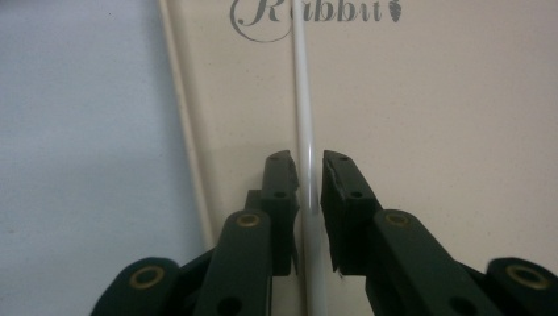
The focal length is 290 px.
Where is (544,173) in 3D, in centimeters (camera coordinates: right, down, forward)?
(15.1, 0.8, 16.1)

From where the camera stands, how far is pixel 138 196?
0.333 ft

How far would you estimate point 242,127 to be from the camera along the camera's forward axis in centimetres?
11.7

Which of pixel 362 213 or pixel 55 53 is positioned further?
pixel 55 53

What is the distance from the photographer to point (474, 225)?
0.453ft

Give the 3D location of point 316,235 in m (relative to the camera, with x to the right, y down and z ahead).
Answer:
(0.012, 0.026, 0.096)

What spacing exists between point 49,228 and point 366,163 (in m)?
0.122

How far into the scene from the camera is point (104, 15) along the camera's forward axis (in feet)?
0.378

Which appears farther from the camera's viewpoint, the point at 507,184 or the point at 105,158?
the point at 507,184

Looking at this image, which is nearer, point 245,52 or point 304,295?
point 304,295

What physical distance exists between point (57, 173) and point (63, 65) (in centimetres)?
4.1

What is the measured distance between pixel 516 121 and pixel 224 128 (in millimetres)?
169

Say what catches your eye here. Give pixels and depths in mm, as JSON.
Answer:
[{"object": "chopstick", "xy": [303, 99], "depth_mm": 128}]

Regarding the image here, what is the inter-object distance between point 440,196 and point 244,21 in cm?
12.4

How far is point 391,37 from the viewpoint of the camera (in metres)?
0.154

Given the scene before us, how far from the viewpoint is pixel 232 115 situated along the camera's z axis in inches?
4.61

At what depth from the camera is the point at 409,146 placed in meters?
0.139

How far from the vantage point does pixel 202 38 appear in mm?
122
